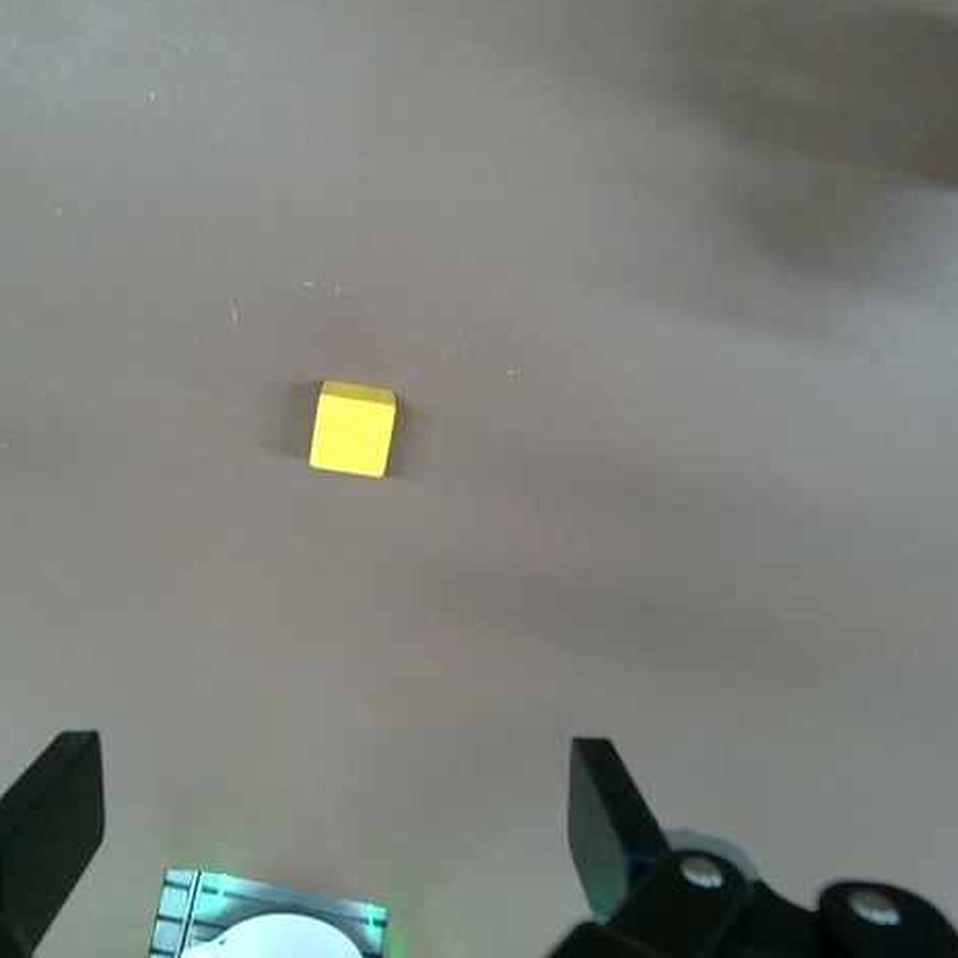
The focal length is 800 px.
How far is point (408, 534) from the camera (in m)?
0.592
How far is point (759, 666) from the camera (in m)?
0.630
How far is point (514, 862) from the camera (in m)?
0.686
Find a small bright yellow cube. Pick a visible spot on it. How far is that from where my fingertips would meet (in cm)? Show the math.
Where the fingertips would meet: at (344, 757), depth ≈ 16.4 cm
Small bright yellow cube: at (357, 413), depth ≈ 51.3 cm
Ahead = object depth - fingertip depth = 51.3 - 16.4 = 34.9 cm
Right of the fingertips ≈ -1.4 cm
Down from the fingertips ≈ -9.4 cm
Straight-line distance = √(ahead² + right² + down²) = √(34.9² + (-1.4)² + (-9.4)²) = 36.2 cm
